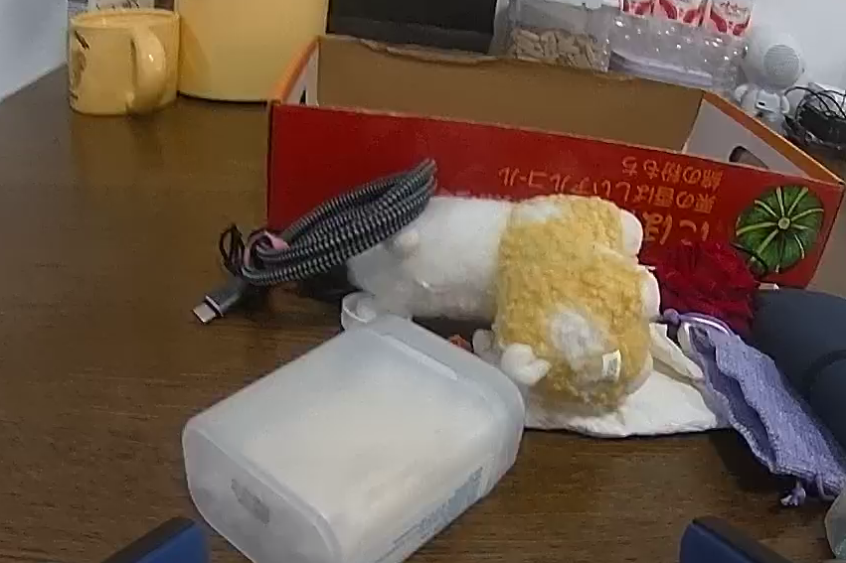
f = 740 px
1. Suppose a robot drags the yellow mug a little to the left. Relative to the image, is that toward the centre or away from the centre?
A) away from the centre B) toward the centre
A)
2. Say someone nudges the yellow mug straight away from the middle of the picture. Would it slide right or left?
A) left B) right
A)
